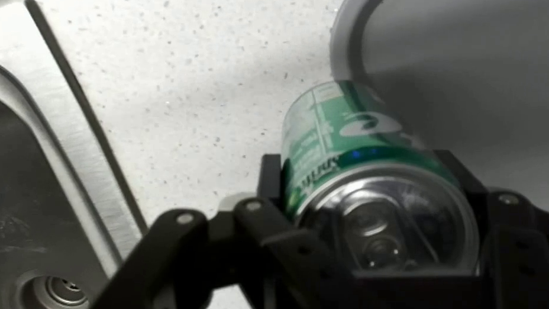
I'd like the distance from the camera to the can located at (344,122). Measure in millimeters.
154 mm.
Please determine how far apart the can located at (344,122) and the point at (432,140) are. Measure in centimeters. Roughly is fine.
16 cm.
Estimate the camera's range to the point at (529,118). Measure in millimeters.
280 mm.
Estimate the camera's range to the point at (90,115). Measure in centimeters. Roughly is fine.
29 cm.
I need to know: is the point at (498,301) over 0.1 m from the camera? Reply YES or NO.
NO.
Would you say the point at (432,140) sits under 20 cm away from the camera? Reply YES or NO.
NO.
